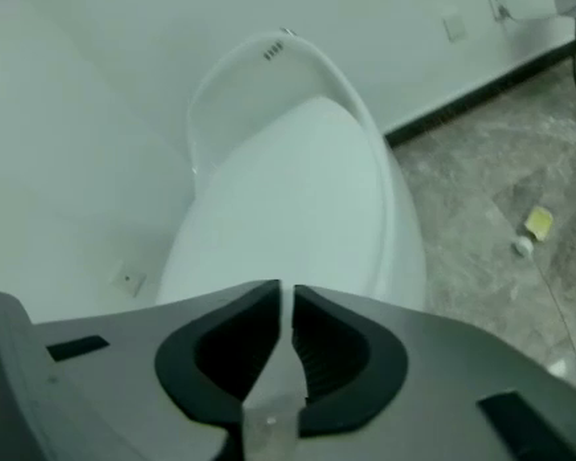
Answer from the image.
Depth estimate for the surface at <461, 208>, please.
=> approx. 454 millimeters
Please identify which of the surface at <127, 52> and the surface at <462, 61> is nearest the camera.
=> the surface at <462, 61>
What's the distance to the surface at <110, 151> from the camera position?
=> approx. 552 millimeters
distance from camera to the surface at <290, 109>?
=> approx. 339 millimeters
